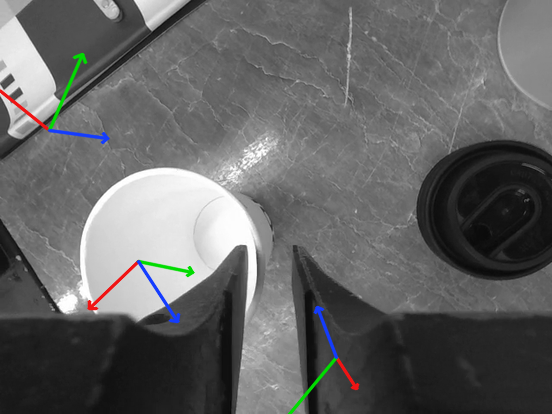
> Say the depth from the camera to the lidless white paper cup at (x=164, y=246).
0.206 m.
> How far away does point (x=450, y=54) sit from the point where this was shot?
0.228 m.
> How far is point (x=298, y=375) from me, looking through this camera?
0.256 m.
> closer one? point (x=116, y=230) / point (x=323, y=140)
Point (x=116, y=230).
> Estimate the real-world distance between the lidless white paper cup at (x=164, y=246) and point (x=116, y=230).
0.043 m.
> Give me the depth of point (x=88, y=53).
0.267 m.
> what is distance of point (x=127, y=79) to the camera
0.268 m.
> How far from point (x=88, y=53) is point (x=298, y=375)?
0.302 m.
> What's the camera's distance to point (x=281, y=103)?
0.249 m.
